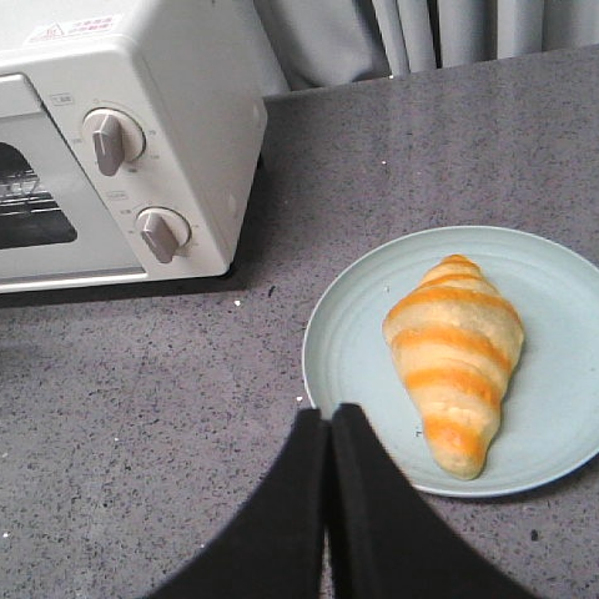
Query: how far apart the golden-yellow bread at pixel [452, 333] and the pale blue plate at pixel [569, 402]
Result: 79 millimeters
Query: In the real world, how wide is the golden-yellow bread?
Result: 76 millimeters
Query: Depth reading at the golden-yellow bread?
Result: 352 millimeters
